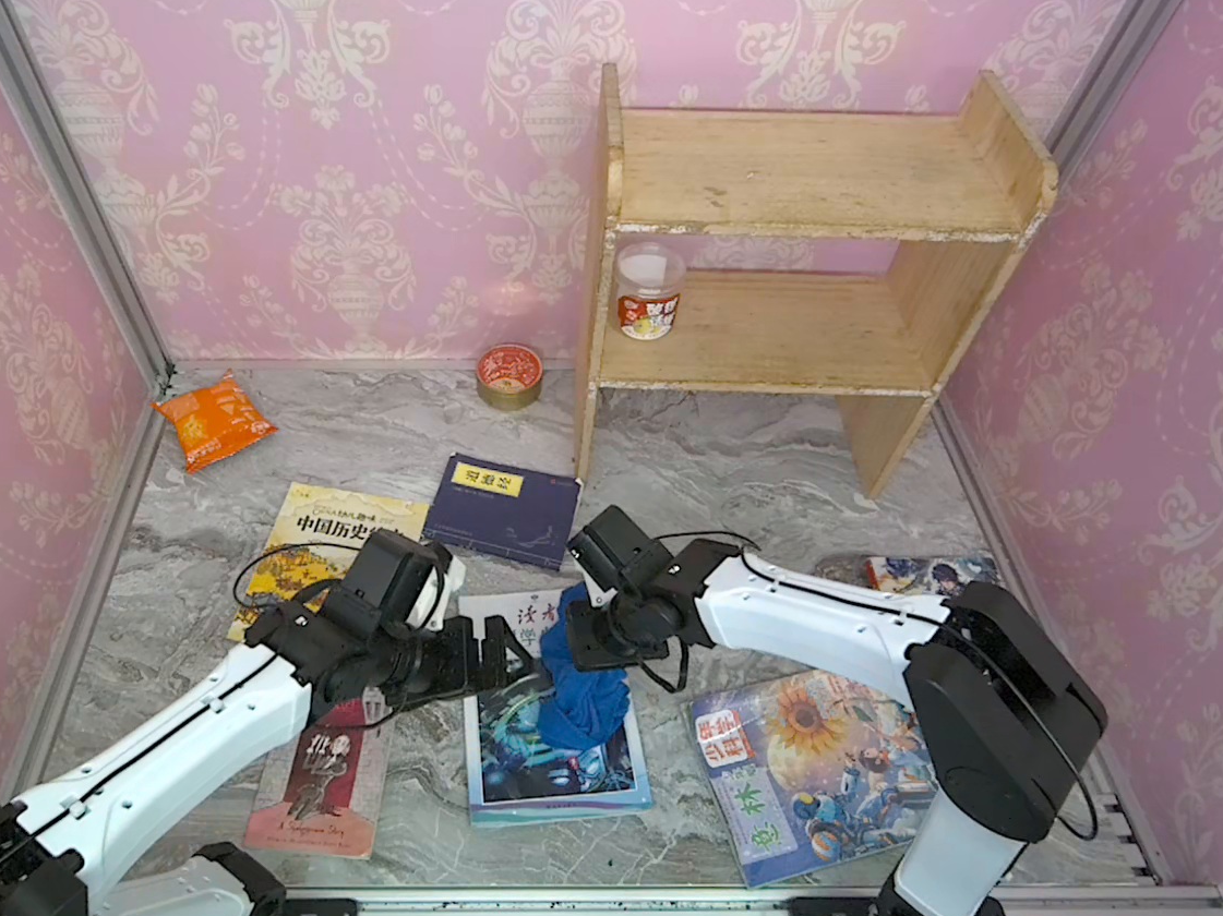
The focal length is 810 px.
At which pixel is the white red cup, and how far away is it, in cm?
(650, 277), 94.5 cm
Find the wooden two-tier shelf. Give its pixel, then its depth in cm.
(958, 193), 79.1 cm
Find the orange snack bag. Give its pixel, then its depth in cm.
(214, 422), 111.7 cm
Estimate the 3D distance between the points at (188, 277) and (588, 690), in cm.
80.1
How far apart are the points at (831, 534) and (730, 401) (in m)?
0.250
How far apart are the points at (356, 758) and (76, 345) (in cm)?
64.4
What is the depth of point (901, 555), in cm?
99.6
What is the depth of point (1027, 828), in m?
0.472
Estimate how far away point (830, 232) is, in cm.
76.2
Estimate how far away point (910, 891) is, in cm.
63.4
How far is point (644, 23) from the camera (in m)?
0.884
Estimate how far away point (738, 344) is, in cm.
96.7
